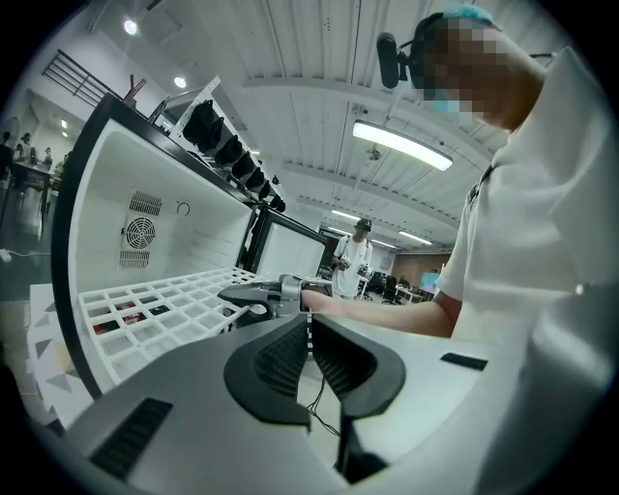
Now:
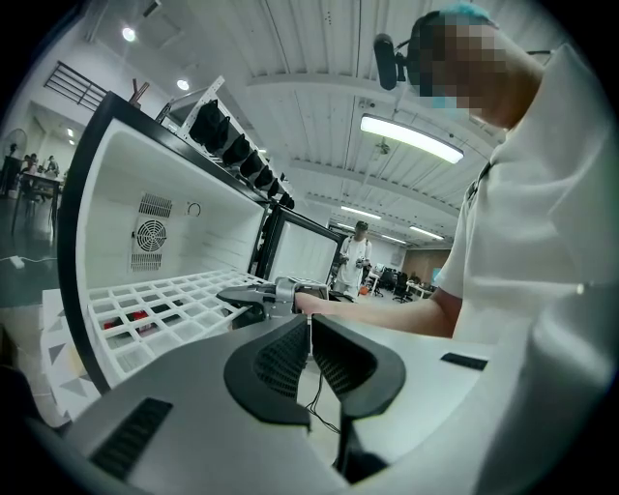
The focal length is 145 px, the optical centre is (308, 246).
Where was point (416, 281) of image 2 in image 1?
[405, 285]
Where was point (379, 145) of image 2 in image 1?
[370, 151]
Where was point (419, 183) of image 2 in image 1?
[408, 189]
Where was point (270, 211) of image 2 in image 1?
[258, 212]
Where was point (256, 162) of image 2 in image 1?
[248, 164]
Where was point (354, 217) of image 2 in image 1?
[345, 221]
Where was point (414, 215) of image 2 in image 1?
[404, 220]
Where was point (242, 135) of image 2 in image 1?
[235, 136]
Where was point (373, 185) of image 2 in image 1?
[364, 190]
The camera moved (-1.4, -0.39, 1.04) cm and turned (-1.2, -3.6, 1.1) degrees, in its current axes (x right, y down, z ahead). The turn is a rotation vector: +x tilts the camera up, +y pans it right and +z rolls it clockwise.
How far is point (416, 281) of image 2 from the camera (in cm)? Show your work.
Match in image 1: (405, 285)
Lens distortion: too large to triangulate
Depth by eye ≈ 426.9 cm
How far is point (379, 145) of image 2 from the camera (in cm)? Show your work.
Match in image 1: (370, 151)
Lens distortion: too large to triangulate
Depth by eye ≈ 145.3 cm
